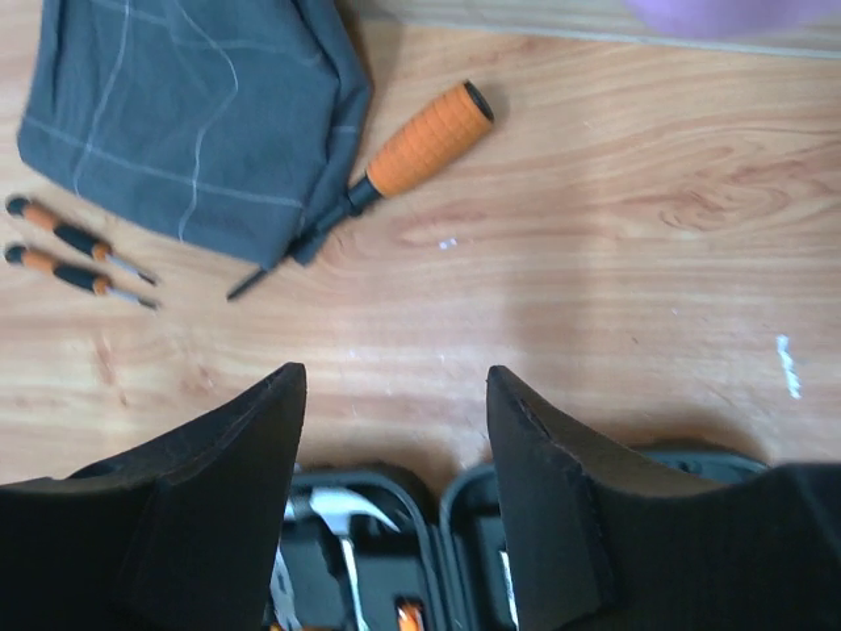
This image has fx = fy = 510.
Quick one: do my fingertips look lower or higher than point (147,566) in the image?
higher
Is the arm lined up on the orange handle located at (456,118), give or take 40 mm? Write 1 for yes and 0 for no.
1
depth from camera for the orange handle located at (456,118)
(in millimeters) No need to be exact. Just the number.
227
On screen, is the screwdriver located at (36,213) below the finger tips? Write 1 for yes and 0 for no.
0
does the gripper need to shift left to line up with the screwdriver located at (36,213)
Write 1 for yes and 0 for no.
1
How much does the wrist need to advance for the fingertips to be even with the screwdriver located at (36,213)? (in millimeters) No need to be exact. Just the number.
204
